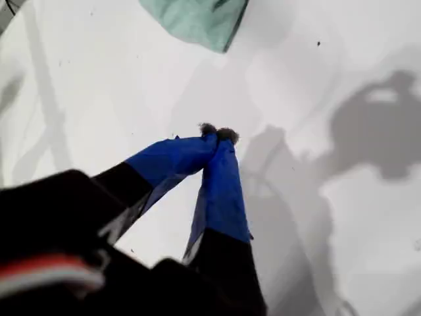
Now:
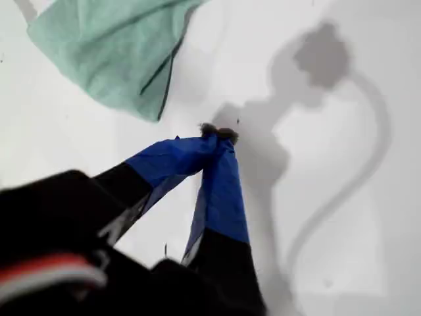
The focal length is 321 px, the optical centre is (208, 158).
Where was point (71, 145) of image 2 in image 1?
[135, 90]
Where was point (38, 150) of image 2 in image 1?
[103, 94]
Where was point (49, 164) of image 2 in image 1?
[110, 109]
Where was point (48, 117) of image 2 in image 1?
[119, 61]
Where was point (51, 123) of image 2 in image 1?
[121, 67]
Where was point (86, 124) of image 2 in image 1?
[154, 69]
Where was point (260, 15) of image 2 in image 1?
out of view
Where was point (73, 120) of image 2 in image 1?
[142, 64]
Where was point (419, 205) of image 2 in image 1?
out of view
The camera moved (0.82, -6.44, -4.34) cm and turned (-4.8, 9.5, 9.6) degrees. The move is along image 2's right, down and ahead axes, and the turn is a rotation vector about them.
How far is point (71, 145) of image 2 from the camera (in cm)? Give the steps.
In image 1: (135, 90)
Lens distortion: small
Without the rotation = (135, 90) rotated by (4.8, -9.5, -9.6) degrees = (60, 76)
Shift in y = 76 - 145 = -69 px
Pixels from centre = 76 - 158 = -82 px
Depth = (focal length * move down - pixels from centre * move ahead) / shift = (321 * (-6.44) - (-82) * (-4.34)) / (-69) = (-2067.24 - 355.88) / (-69) = -2423.12 / (-69) = 35.1 cm
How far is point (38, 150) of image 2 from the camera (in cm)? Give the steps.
In image 1: (103, 94)
Lens distortion: small
Without the rotation = (103, 94) rotated by (4.8, -9.5, -9.6) degrees = (25, 85)
Shift in y = 85 - 150 = -65 px
Pixels from centre = 85 - 158 = -73 px
Depth = (focal length * move down - pixels from centre * move ahead) / shift = (321 * (-6.44) - (-73) * (-4.34)) / (-65) = (-2067.24 - 316.82) / (-65) = -2384.06 / (-65) = 36.7 cm
